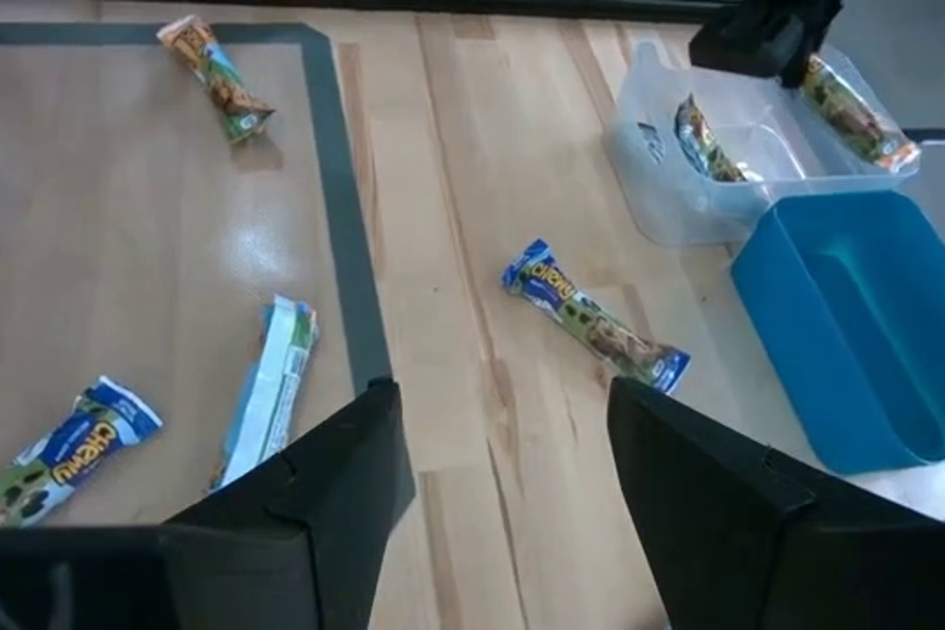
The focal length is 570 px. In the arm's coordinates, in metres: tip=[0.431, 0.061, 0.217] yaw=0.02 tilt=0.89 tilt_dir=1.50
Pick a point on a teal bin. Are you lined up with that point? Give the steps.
Teal bin: pixel (896, 357)
Going straight down, the gripper lands at: (437, 560)
Offset right in the image ≈ 0.342 m
Offset up in the image ≈ 0.144 m
Image right, in the arm's axes = (cos(yaw), sin(yaw)) = (cos(0.02), sin(0.02)) = (1.000, 0.020)
Image up, in the arm's axes = (-sin(yaw), cos(yaw)) = (-0.020, 1.000)
Move = offset right × image right + offset up × image up = 0.342 × (1.000, 0.020) + 0.144 × (-0.020, 1.000) = (0.339, 0.151) m
Goal = tip + move = (0.431, 0.061) + (0.339, 0.151) = (0.770, 0.212) m
Length of the move = √(0.339² + 0.151²) = 0.371 m
Lined up (within 0.02 m)? 0.371 ≥ 0.02, so no
